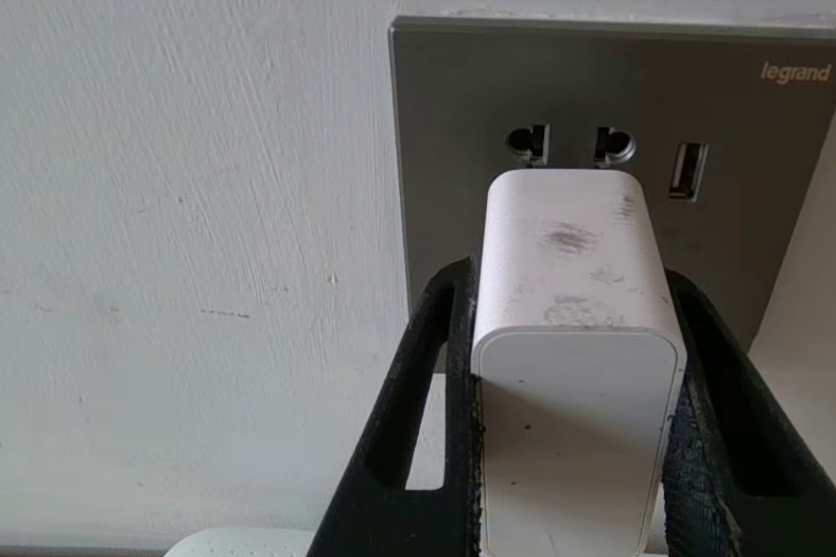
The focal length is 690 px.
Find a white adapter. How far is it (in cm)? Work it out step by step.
Location: (579, 349)
Endpoints: (471, 367), (683, 367)
Size in pixels = 683 − 471 = 212 px
True size ≈ 3.0 cm
Distance = focal length × true size ÷ size in pixels = 690 × 3.0 ÷ 212 = 9.8 cm
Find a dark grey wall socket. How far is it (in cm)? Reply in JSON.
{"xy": [693, 107], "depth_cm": 13.2}
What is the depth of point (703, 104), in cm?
13.2
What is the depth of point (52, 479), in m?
0.23
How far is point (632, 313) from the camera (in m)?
0.10
